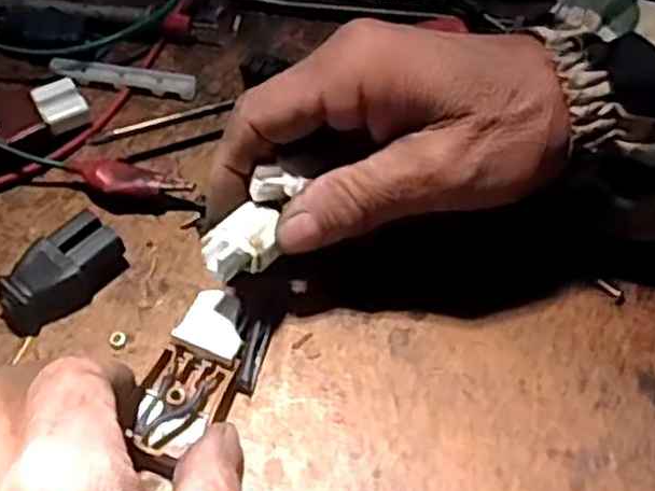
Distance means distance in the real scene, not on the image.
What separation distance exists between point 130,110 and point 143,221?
62mm

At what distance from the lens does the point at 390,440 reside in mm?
283

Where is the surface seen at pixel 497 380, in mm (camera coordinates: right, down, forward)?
(60, 48, 294)

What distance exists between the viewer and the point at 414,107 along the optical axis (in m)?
0.264

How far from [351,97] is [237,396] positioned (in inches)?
4.41

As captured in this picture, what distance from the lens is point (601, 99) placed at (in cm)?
26.8

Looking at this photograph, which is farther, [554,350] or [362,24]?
[554,350]

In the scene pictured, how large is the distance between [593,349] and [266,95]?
14.8 cm

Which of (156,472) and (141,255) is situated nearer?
(156,472)

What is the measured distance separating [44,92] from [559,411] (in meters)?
0.245

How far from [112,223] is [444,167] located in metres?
0.144

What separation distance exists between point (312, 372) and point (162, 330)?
59 mm

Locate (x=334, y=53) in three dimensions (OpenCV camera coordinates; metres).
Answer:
(0.002, -0.062, 0.266)

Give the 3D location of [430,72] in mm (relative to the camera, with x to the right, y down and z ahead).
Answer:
(33, -55, 263)

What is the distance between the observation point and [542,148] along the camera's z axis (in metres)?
0.268

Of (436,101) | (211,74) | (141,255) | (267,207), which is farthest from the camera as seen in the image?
(211,74)

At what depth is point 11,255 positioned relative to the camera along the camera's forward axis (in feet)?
1.074

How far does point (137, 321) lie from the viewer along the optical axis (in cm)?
31.0

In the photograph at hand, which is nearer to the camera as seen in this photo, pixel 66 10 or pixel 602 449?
pixel 602 449

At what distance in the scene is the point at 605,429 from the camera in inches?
11.15

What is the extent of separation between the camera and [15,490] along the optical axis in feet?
0.626

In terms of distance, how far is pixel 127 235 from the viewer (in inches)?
13.06

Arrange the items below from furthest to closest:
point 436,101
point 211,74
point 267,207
point 211,74
point 267,207
point 436,101
